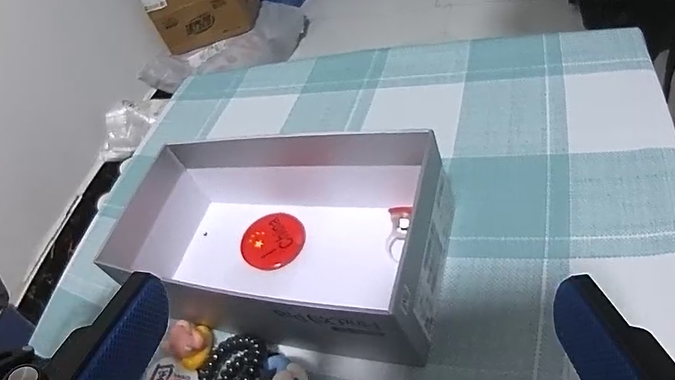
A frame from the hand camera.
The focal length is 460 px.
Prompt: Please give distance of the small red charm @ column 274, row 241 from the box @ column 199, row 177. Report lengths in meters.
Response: Approximately 0.076 m.

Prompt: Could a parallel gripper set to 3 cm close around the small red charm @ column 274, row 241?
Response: No.

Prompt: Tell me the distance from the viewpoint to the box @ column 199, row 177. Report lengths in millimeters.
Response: Approximately 307 mm.

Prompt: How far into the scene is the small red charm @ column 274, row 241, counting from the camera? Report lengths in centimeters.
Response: Approximately 27.4 cm.

